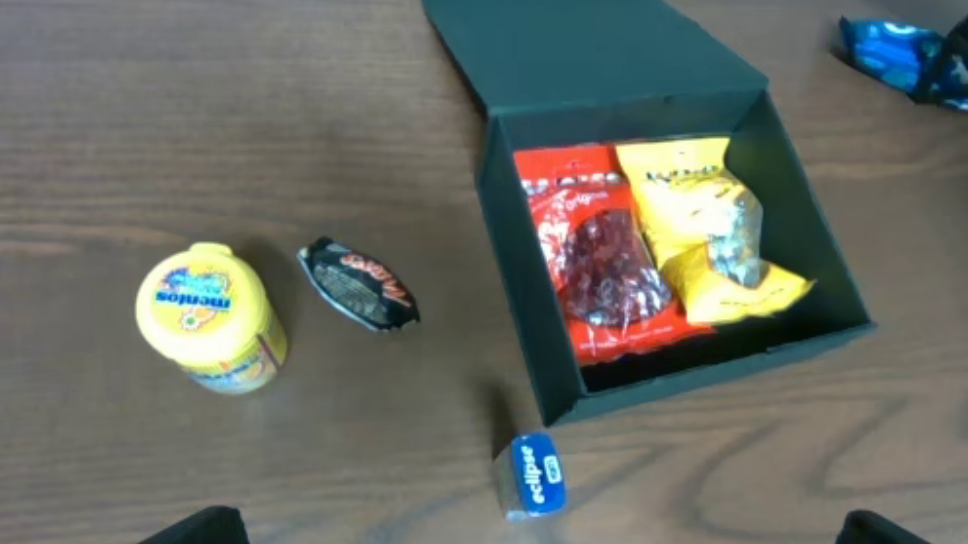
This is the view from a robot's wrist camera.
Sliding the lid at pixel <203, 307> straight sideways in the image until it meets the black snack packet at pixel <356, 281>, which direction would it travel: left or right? right
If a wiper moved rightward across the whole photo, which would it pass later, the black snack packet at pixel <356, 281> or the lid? the black snack packet
